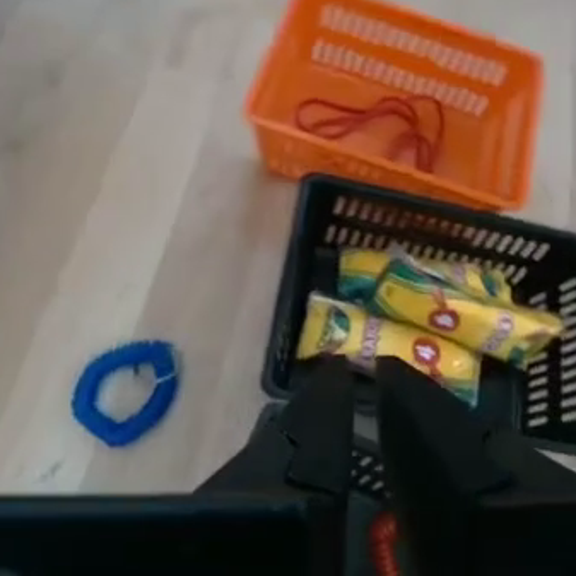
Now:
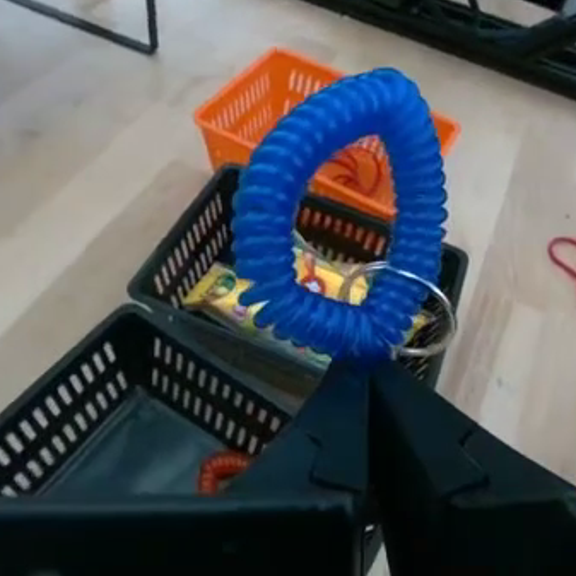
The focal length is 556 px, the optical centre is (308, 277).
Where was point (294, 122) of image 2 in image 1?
moved
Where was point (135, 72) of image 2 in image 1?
[111, 15]
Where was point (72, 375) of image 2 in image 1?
hidden
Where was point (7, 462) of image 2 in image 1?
out of view
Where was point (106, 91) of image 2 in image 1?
[85, 56]
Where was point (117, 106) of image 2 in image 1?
[107, 77]
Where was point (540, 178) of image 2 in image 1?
out of view
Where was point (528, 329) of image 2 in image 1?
out of view
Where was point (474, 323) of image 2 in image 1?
out of view
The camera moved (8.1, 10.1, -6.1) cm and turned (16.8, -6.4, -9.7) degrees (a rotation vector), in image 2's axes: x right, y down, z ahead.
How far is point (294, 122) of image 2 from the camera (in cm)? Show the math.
Same point in image 1: it moved, so can't triangulate
Depth ≈ 9.4 cm
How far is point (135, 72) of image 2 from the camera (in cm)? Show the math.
Same point in image 1: (111, 15)
Lens distortion: small
Corrected for the turn = (111, 15) rotated by (-16.8, 6.4, 9.7) degrees = (221, 178)
Disparity in y = 178 − 72 = 106 px
Pixels from centre = 178 − 277 = -99 px
Depth = (focal length × move down − pixels from centre × move ahead) / disparity = (556 × 10.1 − (-99) × (-6.1)) / 106 = (5615.6 − 603.9) / 106 = 5011.7 / 106 = 47.3 cm
